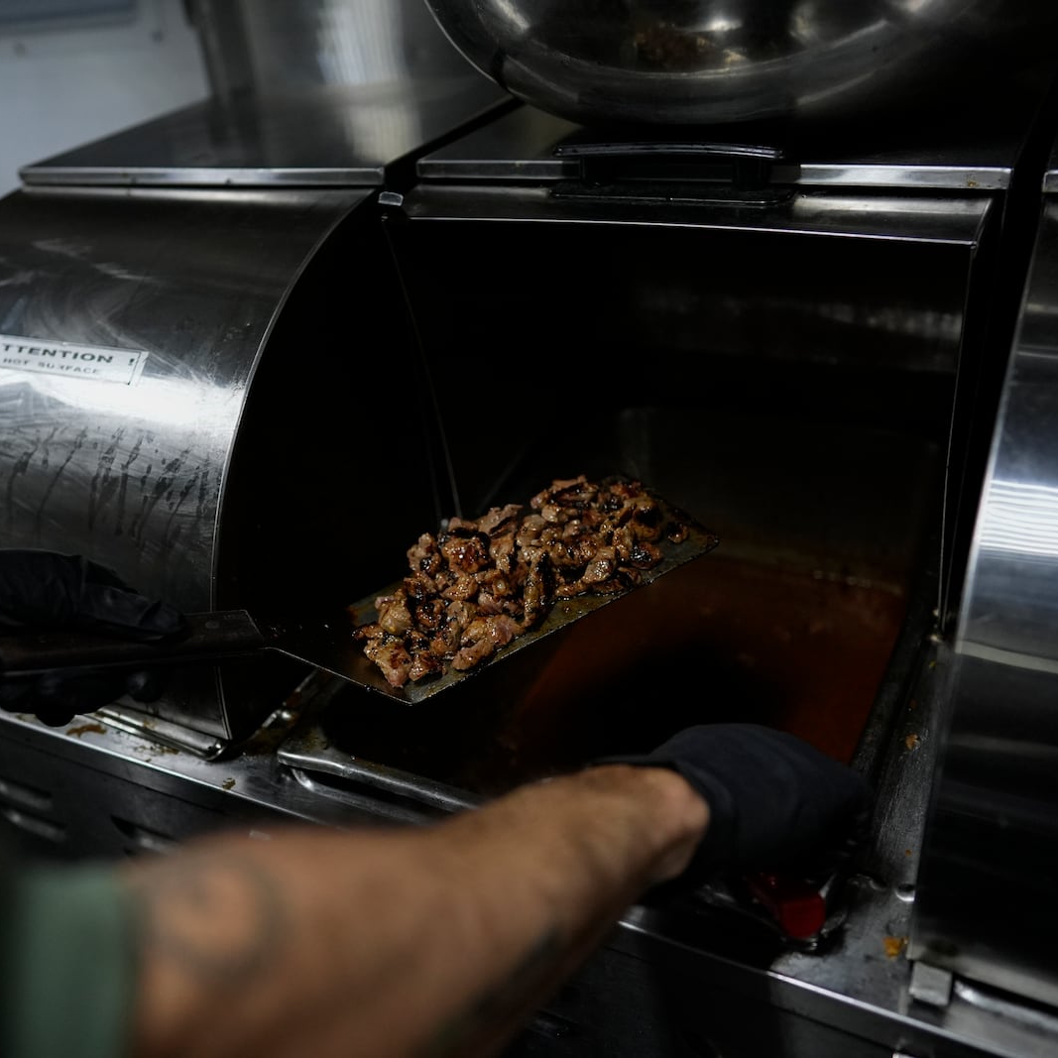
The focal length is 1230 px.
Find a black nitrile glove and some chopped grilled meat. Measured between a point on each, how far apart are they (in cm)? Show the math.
Black nitrile glove: at (17, 603), depth ≈ 61.3 cm
Chopped grilled meat: at (514, 574), depth ≈ 69.2 cm
Gap across the image ≈ 25.1 cm
Depth gap = 69.2 − 61.3 = 7.9 cm
Total distance = √(gap across the image² + depth gap²) = √(25.1² + 7.9²) = 26.3 cm
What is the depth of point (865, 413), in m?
0.86
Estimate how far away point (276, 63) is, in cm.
104.8
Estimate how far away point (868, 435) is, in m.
0.85
